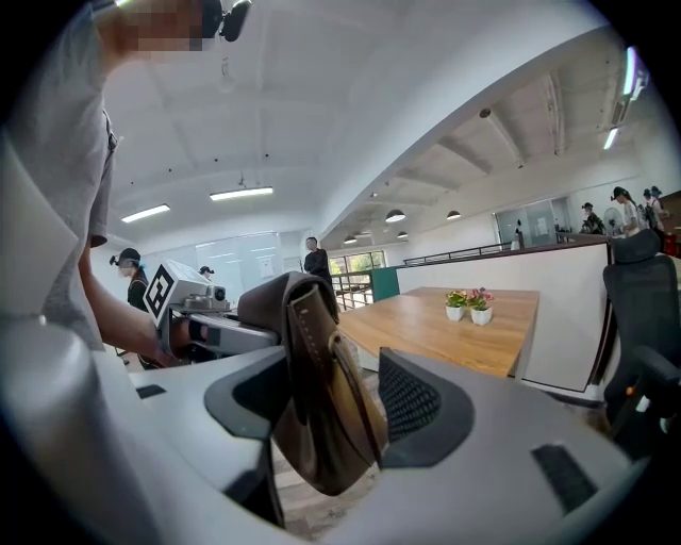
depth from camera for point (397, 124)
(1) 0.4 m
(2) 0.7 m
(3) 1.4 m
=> 3
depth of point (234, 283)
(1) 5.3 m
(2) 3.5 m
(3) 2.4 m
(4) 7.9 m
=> 2
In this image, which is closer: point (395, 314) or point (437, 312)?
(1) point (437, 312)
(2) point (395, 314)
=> 1
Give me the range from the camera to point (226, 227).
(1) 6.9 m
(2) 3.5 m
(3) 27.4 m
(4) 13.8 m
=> 2
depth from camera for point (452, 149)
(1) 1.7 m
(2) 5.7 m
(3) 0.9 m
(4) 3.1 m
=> 4
